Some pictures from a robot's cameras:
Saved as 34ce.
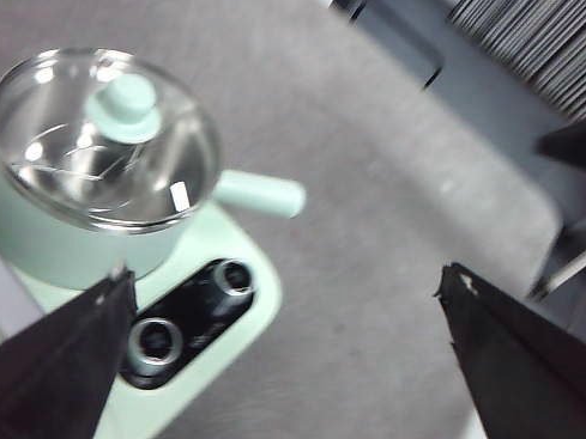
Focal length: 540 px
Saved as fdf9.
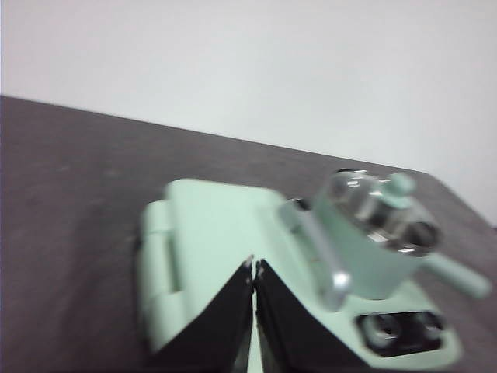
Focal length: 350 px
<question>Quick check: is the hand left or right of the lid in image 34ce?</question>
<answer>right</answer>
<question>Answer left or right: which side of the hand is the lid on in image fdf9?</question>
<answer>right</answer>
